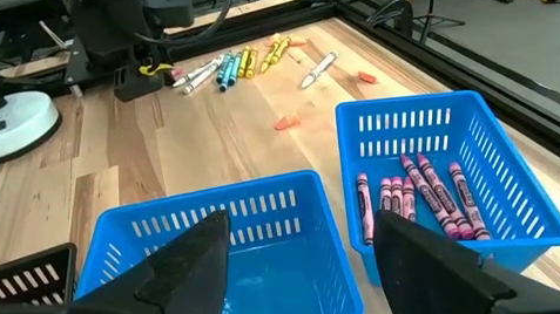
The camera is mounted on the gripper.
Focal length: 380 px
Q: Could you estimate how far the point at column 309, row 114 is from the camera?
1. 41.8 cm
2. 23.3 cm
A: 1
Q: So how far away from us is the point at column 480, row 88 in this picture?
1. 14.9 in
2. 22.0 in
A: 1
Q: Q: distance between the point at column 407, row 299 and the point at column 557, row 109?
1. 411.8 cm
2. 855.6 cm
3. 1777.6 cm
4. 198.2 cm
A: 4
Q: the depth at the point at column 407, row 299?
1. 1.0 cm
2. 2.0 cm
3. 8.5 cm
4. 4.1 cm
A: 3
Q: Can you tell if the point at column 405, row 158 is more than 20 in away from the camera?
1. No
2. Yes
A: 1
